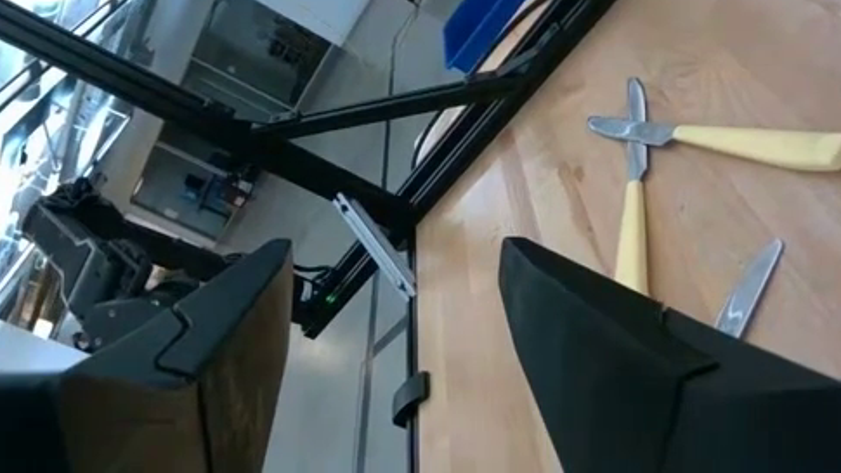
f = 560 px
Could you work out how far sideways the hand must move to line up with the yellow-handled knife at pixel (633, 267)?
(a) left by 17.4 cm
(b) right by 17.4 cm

(b) right by 17.4 cm

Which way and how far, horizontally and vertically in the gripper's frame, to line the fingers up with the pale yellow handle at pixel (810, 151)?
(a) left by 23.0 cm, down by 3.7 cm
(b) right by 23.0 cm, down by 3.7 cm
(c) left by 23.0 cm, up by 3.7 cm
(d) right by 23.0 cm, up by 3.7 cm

(b) right by 23.0 cm, down by 3.7 cm

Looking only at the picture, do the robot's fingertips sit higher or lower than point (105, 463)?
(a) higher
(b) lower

(a) higher

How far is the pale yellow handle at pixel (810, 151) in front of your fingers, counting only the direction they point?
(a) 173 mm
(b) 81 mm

(a) 173 mm

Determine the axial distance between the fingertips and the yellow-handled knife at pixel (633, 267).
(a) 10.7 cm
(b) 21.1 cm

(b) 21.1 cm

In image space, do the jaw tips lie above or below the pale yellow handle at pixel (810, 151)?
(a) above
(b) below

(b) below

